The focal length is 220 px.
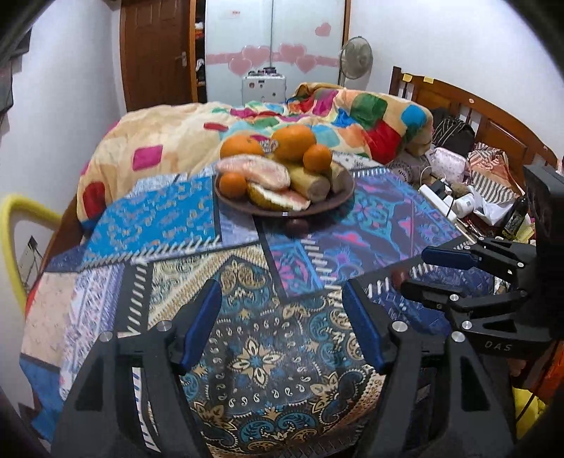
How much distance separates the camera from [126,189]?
18.36 inches

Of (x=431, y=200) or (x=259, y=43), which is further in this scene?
(x=259, y=43)

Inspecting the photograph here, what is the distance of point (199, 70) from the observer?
151.2 centimetres

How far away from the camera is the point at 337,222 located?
0.827 feet

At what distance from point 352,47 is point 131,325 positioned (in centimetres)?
204.7

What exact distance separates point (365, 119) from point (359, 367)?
0.802 m

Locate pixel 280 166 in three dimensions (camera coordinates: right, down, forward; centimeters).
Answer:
(-0.3, -7.7, 26.8)

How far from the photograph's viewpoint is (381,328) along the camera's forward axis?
0.073m

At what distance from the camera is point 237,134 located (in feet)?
1.630

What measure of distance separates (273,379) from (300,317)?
0.182ft

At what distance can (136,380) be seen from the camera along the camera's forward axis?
0.343 feet

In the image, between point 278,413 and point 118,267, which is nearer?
point 278,413

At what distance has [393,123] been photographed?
59.0 centimetres

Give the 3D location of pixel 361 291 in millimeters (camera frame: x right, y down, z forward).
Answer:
(40, 33, 101)

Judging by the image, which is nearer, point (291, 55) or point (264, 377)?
point (264, 377)

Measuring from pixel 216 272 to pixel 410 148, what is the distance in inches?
32.82

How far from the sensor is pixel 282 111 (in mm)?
973
